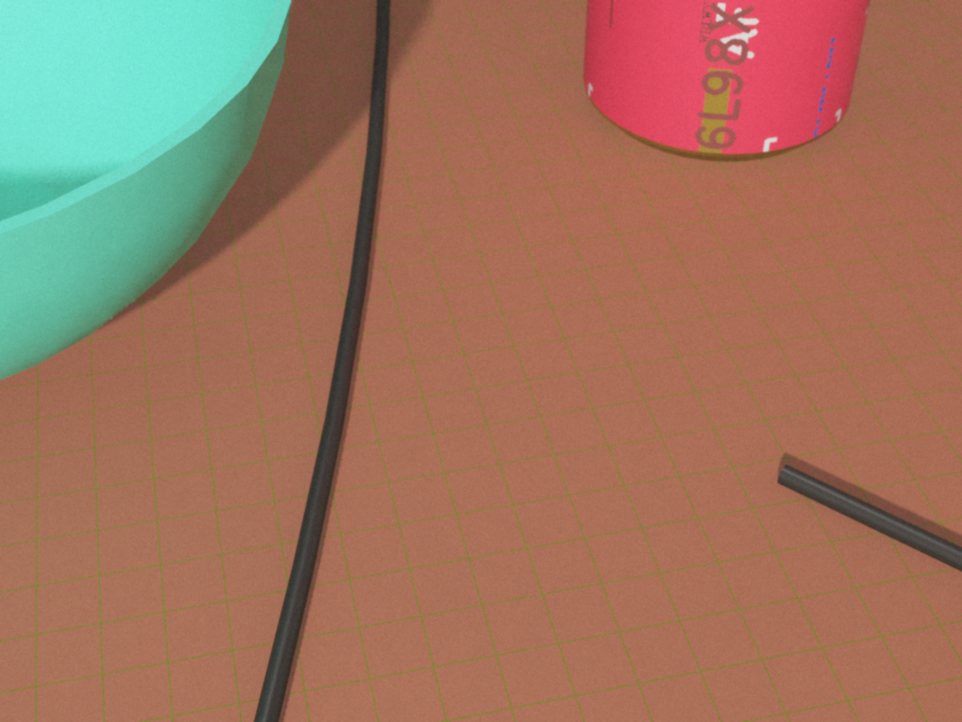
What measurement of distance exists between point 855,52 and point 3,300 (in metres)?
0.20

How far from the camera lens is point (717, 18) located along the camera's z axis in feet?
1.01

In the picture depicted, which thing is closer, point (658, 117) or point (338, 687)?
point (338, 687)

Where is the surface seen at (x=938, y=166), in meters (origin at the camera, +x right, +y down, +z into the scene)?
(0.108, -0.046, 0.335)

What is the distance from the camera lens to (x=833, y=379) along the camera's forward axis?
0.28 meters

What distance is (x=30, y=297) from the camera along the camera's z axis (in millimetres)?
227

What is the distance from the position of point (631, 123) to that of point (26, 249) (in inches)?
6.40

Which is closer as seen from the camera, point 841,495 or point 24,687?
point 24,687

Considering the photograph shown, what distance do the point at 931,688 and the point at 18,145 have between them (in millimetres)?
232

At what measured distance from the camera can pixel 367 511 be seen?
0.26 m

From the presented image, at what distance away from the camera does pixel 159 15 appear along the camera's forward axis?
32.4 cm

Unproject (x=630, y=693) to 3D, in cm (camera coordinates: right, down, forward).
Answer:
(2.4, 5.3, 22.6)

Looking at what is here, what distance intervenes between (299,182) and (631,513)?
124 mm

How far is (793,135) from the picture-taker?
0.33 metres

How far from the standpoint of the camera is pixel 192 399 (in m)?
0.28

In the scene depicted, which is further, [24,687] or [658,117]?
[658,117]

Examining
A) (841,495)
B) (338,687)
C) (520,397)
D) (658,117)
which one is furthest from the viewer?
(658,117)

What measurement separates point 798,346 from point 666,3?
0.268ft

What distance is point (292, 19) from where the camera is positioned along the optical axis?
0.39m

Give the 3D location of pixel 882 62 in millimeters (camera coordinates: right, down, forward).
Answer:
(104, -78, 371)

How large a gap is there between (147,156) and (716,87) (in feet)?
0.47

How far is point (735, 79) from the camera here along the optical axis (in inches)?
12.50

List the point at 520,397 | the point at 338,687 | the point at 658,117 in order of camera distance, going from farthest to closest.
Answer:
the point at 658,117 → the point at 520,397 → the point at 338,687
